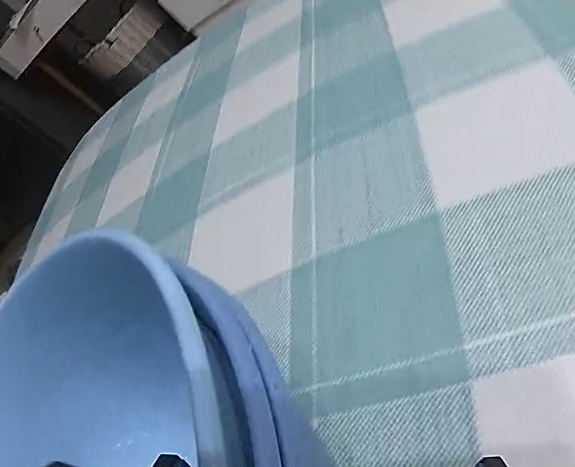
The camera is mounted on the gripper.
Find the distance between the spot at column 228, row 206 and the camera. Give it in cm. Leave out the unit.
29.4
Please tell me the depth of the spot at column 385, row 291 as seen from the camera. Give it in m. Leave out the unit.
0.187
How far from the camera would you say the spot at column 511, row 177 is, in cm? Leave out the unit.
18.1
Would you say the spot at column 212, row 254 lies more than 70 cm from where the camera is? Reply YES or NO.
NO
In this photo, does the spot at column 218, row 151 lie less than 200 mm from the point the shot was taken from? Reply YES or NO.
NO
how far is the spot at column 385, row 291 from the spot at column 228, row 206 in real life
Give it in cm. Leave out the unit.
13.5
